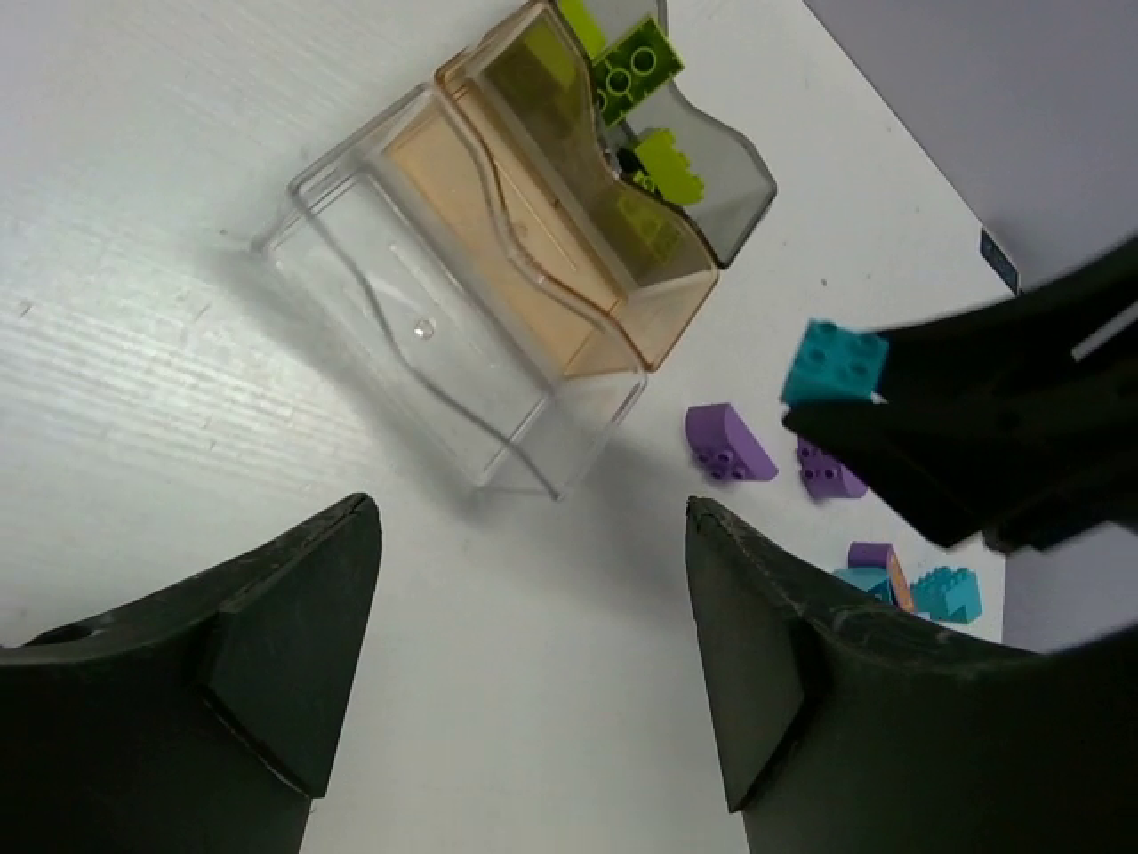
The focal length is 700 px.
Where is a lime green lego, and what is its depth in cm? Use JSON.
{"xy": [665, 164], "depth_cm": 39.7}
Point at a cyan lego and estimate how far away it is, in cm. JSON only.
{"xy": [840, 363], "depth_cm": 26.7}
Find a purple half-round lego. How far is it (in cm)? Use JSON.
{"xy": [729, 452], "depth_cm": 42.2}
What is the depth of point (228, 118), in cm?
28.4
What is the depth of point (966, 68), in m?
0.59
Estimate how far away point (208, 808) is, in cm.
7.9
